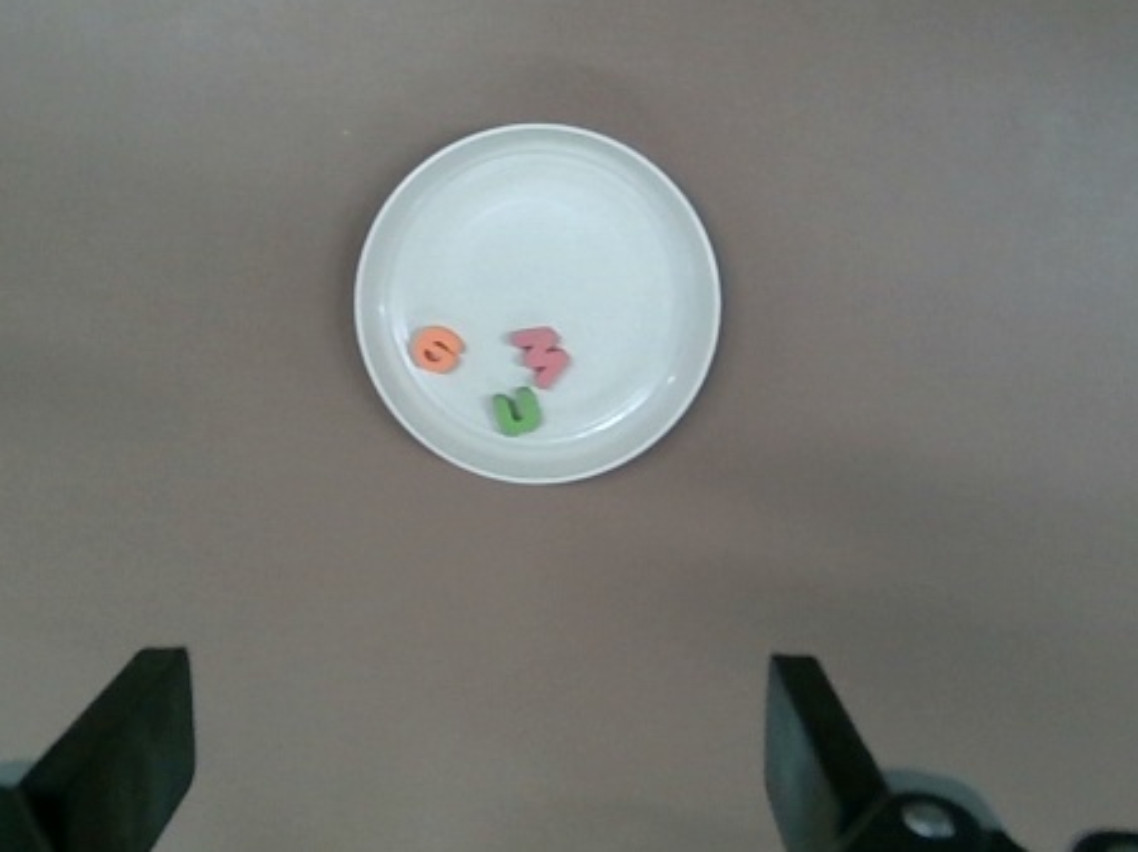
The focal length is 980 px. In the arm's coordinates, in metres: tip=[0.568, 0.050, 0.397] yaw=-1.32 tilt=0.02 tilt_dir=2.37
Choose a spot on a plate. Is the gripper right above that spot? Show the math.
Plate: pixel (532, 226)
Spot straight below the gripper: (540, 337)
Gap right in the image ≈ -0.003 m
Gap up in the image ≈ 0.063 m
Image right, in the arm's axes = (cos(yaw), sin(yaw)) = (cos(-1.32), sin(-1.32)) = (0.248, -0.969)
Image up, in the arm's axes = (-sin(yaw), cos(yaw)) = (0.969, 0.248)
Move = gap right × image right + gap up × image up = -0.003 × (0.248, -0.969) + 0.063 × (0.969, 0.248) = (0.060, 0.019) m
New position = tip + move = (0.568, 0.050) + (0.060, 0.019) = (0.628, 0.069) m
Distance to move = √(0.060² + 0.019²) = 0.063 m
Lined up (within 0.02 m)? 0.063 ≥ 0.02, so no
